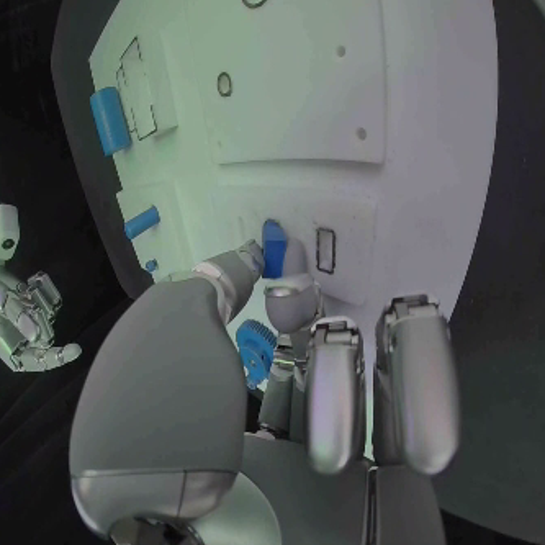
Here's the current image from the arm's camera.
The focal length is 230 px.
Distance between the surface at (270, 195) and the surface at (308, 66) please
Roughly 6.6 cm
The surface at (179, 241) is it farther from camera than the surface at (167, 87)? (Y/N)
Y
What's the 3D distance the surface at (167, 87) to the surface at (179, 241)?
Roughly 12.0 cm
Could you check which is nearer to the camera, the surface at (90, 318) or the surface at (270, 195)?
The surface at (270, 195)
I'd like the distance from the camera to the surface at (308, 66).
Roughly 9.4 cm
the depth at the surface at (310, 180)?
Roughly 12.5 cm
What's the length of the vector from the surface at (310, 180) to the surface at (274, 208)?
Roughly 2.9 cm
